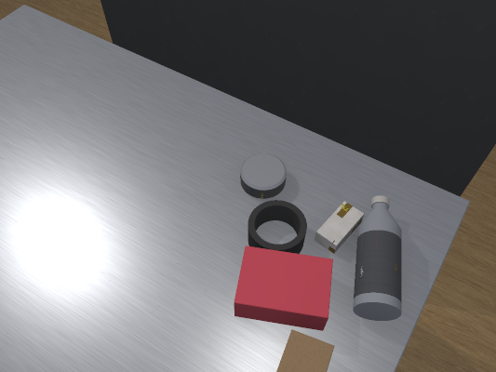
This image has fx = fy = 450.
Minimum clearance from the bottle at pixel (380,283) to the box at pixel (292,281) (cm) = 3.8
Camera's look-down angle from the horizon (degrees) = 53
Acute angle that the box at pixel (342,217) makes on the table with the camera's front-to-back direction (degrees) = 41
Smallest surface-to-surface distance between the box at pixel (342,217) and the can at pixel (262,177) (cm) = 10.7
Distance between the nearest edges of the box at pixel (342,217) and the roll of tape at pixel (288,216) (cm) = 1.8
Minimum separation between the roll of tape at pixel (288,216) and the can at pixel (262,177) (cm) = 3.5
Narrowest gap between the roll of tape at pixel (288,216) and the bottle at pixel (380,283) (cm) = 8.5
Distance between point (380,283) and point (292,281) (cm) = 12.8
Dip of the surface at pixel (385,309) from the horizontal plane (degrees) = 90
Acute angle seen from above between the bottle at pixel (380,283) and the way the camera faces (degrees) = 10
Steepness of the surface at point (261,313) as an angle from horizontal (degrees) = 90
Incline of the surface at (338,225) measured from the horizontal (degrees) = 0
